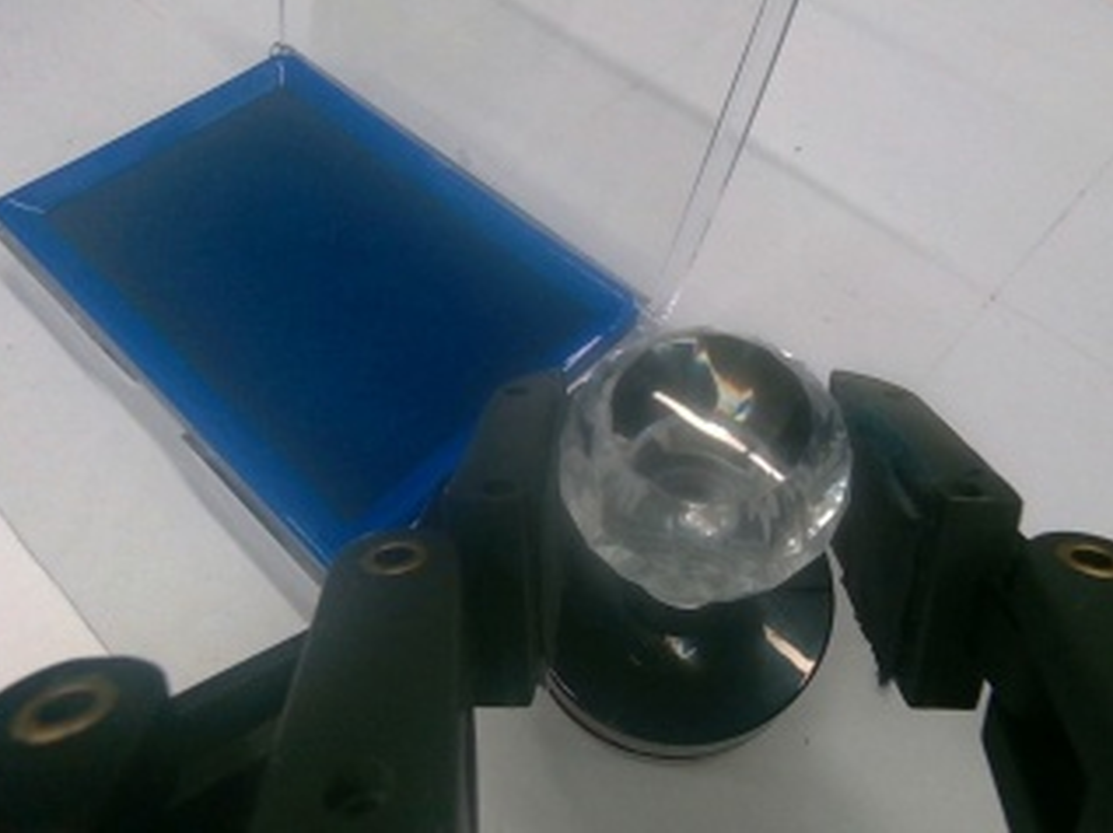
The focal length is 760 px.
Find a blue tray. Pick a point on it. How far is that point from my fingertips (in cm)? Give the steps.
Where the fingertips would meet: pixel (695, 471), depth: about 11.2 cm
Blue tray: pixel (323, 292), depth: about 16.7 cm
Forward = object depth - fingertip depth = 16.7 - 11.2 = 5.5 cm
Right of the fingertips: about -7.7 cm
Down from the fingertips: about -3.5 cm
Distance = sqrt(forward^2 + right^2 + down^2) = sqrt(5.5^2 + (-7.7)^2 + (-3.5)^2) = 10.1 cm
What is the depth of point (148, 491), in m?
0.157
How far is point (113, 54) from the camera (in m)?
0.229
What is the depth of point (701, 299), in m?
0.187
